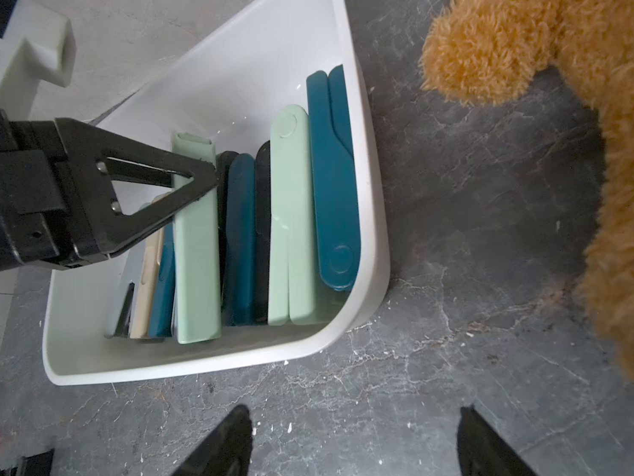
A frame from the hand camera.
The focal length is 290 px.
Input: Would the white storage box located at (220,96) get closer to the centre if the camera's view shifted right?
Output: no
Input: If the white storage box located at (220,96) were slid sideways to the nearer side edge of the photo, which edge would it reach, right or left?
Output: left
